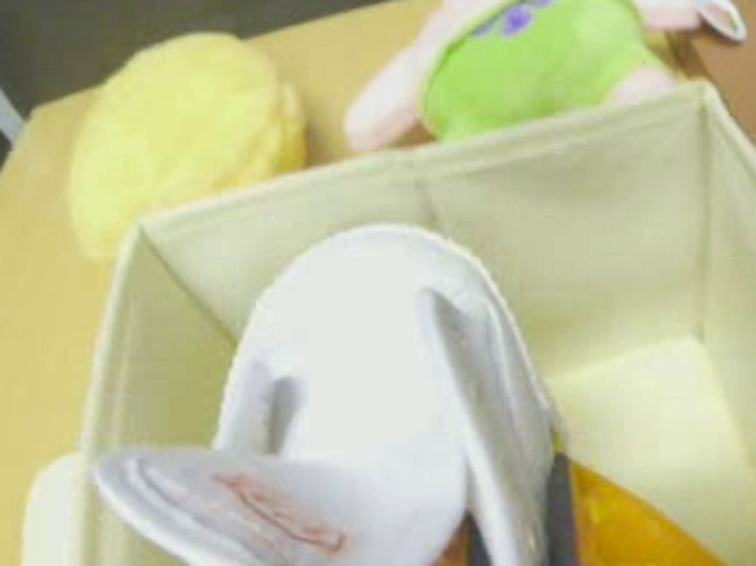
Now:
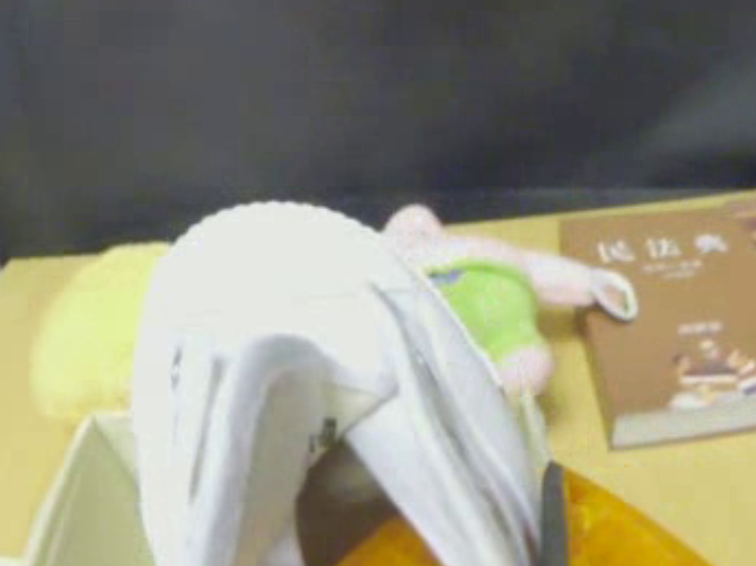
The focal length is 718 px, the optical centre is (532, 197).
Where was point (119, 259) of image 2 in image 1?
[142, 65]
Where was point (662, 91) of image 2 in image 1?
out of view
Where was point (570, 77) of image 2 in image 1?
out of view
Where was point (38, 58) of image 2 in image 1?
out of view
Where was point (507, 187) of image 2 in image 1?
out of view
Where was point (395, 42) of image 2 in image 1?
out of view
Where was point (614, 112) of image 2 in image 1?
out of view
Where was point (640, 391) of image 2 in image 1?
out of view
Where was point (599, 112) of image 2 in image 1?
out of view
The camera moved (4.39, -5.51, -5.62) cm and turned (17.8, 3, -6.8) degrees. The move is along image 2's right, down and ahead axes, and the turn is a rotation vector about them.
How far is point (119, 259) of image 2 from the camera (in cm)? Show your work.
In image 1: (142, 65)
Lens distortion: too large to triangulate
Estimated depth ≈ 48.8 cm
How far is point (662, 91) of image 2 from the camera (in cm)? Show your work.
In image 1: out of view, so can't triangulate
Estimated depth ≈ 77.5 cm
